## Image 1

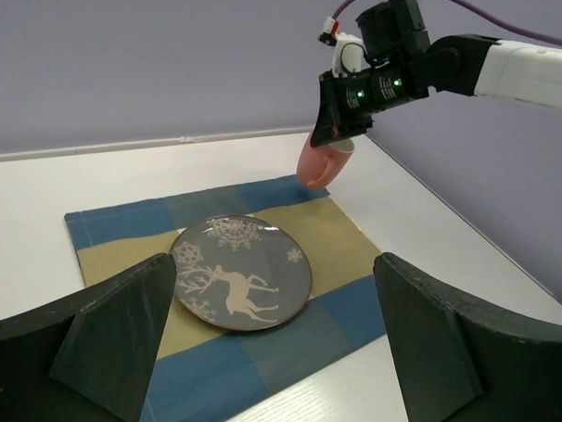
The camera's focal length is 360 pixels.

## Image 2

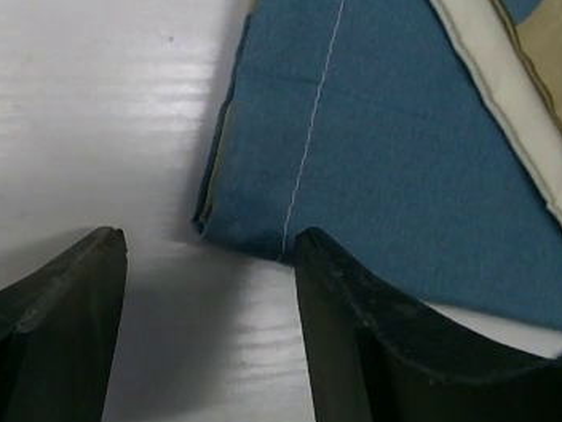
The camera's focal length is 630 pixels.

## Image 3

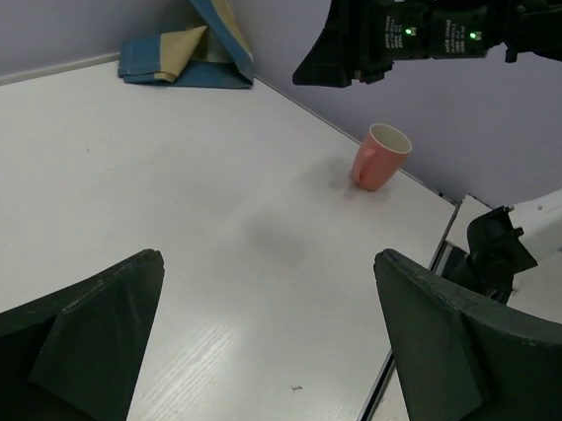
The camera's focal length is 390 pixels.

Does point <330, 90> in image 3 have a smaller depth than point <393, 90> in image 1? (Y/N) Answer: N.
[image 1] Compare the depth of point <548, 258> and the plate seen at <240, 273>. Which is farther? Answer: Point <548, 258>.
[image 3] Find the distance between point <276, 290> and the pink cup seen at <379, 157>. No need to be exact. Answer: 31 cm.
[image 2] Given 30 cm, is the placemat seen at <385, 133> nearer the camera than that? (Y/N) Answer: Y.
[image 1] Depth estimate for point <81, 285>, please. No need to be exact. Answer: 46 cm.
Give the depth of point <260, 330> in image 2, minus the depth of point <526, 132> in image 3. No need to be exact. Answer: -54 cm.
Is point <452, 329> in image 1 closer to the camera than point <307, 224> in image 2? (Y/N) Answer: Y.
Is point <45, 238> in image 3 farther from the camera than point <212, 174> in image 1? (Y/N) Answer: N.
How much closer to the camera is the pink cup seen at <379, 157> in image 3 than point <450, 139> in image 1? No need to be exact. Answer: 21 cm.
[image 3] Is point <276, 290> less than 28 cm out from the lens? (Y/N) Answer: N.
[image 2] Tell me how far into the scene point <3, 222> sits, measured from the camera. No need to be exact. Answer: 14 cm.
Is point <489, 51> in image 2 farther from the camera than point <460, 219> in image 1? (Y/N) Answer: N.
